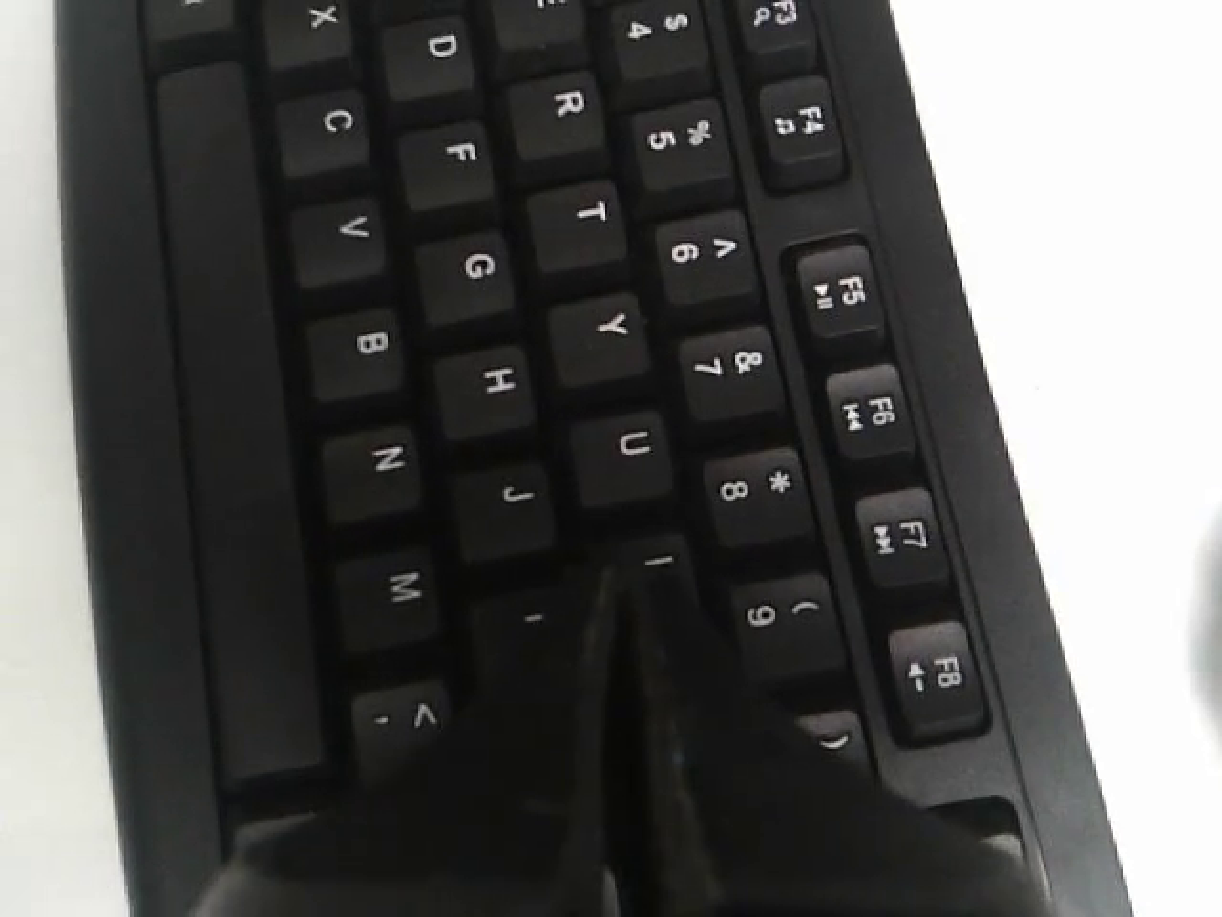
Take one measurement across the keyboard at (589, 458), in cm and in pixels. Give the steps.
Actual size ~ 14.6 cm
Edge pixels: (81, 458), (1005, 458)
Apparent size = 1005 - 81 = 924 px
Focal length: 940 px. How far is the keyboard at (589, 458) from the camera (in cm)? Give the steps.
Distance = focal length * actual size / apparent size = 940 * 14.6 / 924 = 14.9 cm
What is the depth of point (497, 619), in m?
0.139
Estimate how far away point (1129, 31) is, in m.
0.171
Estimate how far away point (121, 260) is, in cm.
15.8
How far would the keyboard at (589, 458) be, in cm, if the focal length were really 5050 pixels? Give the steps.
Distance = focal length * actual size / apparent size = 5050 * 14.6 / 924 = 79.8 cm
